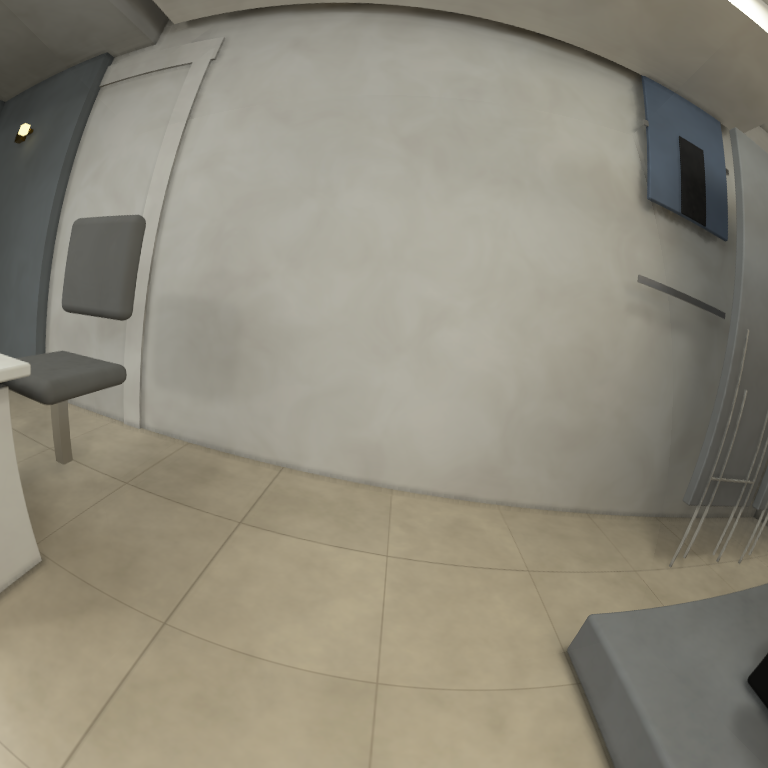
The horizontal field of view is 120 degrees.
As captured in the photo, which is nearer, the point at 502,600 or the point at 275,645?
the point at 275,645

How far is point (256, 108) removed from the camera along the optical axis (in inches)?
61.90

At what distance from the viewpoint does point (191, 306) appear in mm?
1791

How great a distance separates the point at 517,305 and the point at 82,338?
267.5 centimetres

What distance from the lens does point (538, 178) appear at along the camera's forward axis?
1.58 metres

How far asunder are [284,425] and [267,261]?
855 mm

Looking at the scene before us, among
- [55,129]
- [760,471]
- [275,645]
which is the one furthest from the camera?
[55,129]

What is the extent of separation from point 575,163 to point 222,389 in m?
2.29

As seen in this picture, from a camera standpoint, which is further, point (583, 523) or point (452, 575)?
point (583, 523)

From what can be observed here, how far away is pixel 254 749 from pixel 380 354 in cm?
163.0

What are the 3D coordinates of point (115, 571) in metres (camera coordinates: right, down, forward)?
(-0.858, 0.599, 0.847)

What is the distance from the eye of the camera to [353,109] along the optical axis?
5.123 feet

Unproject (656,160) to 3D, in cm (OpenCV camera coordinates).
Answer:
(153.9, -126.2, 139.9)

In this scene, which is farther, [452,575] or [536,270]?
[536,270]

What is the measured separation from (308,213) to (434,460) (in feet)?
4.65

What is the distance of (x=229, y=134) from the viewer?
63.24 inches

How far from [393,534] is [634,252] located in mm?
1921

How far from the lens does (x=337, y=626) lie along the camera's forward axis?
91.9cm

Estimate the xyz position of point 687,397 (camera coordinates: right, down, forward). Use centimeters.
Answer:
(187.7, 8.3, 173.2)

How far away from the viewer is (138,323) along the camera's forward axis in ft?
5.91

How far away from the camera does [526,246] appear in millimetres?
1654

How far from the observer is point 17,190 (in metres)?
1.58

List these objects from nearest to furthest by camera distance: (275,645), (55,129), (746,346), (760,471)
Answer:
(275,645) → (746,346) → (760,471) → (55,129)
